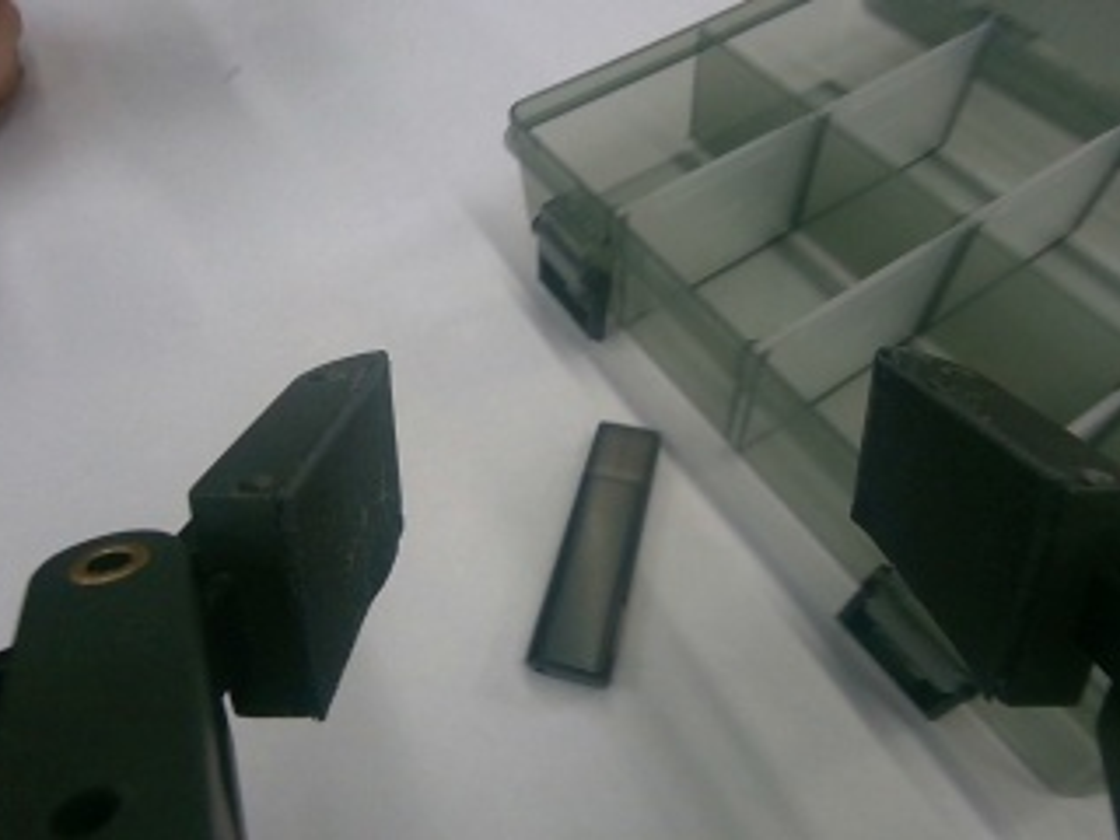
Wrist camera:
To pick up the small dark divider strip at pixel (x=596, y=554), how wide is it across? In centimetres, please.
Roughly 1.6 cm.

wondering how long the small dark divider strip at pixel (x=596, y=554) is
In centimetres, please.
Roughly 6.0 cm.

